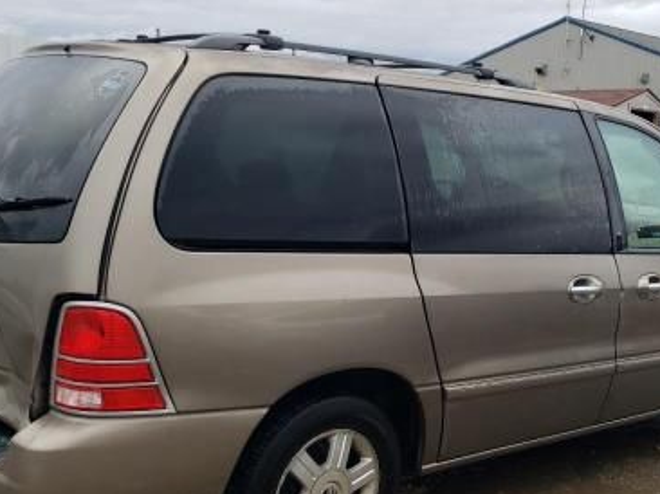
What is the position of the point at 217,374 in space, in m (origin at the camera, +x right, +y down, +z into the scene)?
(-0.34, 0.38, 2.88)

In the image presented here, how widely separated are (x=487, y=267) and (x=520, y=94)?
87cm

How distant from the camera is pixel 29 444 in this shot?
2.73 metres

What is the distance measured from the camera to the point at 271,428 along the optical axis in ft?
10.1

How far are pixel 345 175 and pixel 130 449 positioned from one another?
1.17 meters

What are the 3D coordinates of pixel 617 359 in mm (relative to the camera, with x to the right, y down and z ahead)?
(1256, 491, 4139)

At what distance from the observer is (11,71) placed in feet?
12.0

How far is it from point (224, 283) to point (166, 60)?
2.46 ft

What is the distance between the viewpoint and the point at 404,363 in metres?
3.32

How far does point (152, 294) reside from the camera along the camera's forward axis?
9.13 feet

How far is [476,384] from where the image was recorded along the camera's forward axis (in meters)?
3.58

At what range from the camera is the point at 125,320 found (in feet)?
8.99

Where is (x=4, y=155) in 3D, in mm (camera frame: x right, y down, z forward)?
(-1071, -298, 3231)

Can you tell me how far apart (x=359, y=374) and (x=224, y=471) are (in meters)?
0.60

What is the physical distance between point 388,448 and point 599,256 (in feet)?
4.32

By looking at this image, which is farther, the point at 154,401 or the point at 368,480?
the point at 368,480

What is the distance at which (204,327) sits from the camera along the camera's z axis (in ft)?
9.33

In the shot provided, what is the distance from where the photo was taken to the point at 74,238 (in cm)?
278

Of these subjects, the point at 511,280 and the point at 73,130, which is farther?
the point at 511,280

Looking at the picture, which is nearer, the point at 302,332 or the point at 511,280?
the point at 302,332

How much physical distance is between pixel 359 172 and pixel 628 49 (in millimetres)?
33653
